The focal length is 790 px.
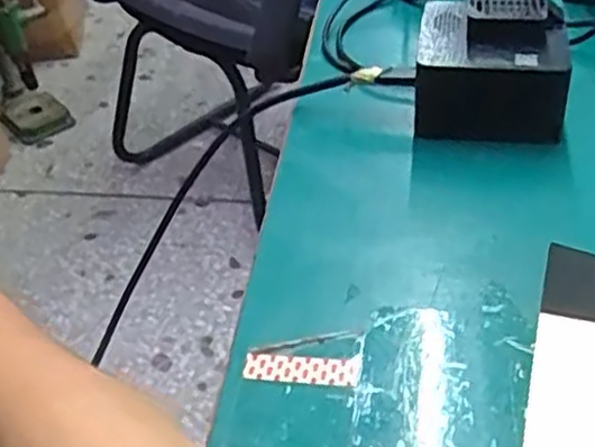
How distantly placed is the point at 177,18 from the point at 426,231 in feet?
2.999

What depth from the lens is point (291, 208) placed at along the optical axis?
385 mm

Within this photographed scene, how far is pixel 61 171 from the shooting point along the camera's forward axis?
5.133 feet

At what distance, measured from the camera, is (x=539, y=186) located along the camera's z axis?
37.3 centimetres

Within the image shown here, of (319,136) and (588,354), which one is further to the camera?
(319,136)

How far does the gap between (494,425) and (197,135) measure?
1.390 meters

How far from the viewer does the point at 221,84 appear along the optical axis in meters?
1.680

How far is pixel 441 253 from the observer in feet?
1.155

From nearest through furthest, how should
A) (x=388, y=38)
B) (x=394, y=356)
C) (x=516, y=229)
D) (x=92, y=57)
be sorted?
(x=394, y=356) < (x=516, y=229) < (x=388, y=38) < (x=92, y=57)

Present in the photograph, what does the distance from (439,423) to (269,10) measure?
911mm

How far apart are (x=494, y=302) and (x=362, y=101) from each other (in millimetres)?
177

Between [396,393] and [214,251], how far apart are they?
43.65 inches

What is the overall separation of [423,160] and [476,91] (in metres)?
0.044

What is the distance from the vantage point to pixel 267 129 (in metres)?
1.698

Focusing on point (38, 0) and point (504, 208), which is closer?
point (504, 208)

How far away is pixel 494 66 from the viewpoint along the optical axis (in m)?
0.387

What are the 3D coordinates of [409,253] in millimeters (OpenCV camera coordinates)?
(51, 13, 355)

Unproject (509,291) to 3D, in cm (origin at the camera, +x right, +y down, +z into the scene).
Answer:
(8.9, 2.9, 32.8)

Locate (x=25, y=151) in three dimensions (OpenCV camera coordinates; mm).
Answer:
(-546, -146, 1614)

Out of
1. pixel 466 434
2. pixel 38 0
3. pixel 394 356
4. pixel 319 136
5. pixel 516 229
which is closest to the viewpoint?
pixel 466 434

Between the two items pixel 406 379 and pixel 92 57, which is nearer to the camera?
pixel 406 379

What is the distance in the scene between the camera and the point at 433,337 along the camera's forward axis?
0.316 meters

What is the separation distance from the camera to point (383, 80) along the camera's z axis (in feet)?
1.407
